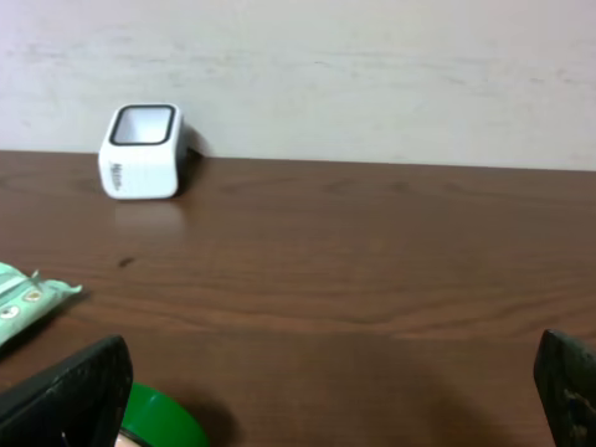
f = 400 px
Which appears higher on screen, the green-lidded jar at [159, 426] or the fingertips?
The fingertips are higher in the shot.
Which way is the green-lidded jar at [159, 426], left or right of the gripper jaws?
Should be left.
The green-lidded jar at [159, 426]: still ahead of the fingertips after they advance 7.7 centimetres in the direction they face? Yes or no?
no
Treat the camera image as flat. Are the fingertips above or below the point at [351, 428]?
In the camera image, the fingertips are above the point at [351, 428].
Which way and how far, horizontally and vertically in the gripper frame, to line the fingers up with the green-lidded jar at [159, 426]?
It's 7.9 centimetres left and 9.6 centimetres down in the gripper's frame.
